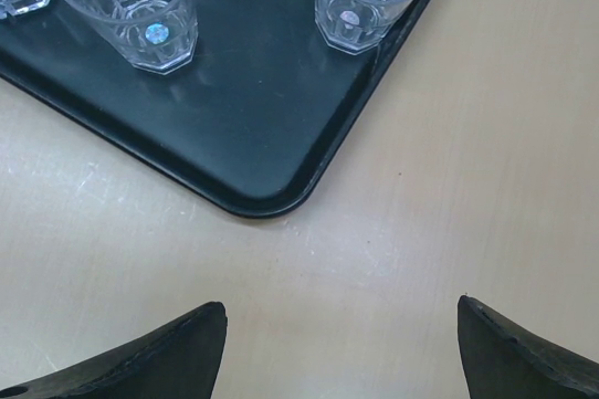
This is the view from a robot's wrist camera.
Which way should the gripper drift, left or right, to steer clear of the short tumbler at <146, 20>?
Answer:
right
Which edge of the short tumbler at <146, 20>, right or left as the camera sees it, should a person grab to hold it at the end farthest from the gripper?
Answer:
left
